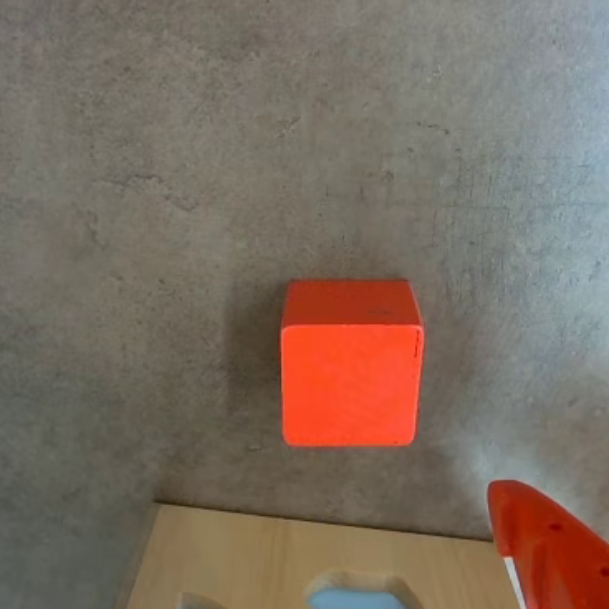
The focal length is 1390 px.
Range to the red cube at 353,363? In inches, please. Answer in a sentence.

From where the picture was taken, the red cube at 353,363 is about 10.0 inches away.

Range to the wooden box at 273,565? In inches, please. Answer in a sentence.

From where the picture was taken, the wooden box at 273,565 is about 12.4 inches away.

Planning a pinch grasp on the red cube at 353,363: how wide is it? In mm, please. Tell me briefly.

The red cube at 353,363 has a width of 27 millimeters.

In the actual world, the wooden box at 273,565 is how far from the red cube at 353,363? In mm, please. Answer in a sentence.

Measured point to point, the wooden box at 273,565 and the red cube at 353,363 are 79 millimeters apart.

